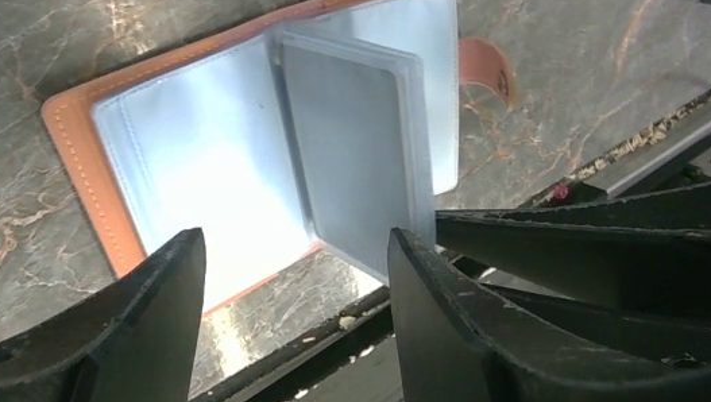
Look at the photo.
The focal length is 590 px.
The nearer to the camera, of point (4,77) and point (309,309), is point (4,77).
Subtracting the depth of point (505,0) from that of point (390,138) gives -9.6 centimetres.
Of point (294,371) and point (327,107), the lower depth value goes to point (327,107).
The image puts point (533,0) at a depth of 28.1 centimetres.
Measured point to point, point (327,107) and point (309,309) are 11.7 centimetres apart.
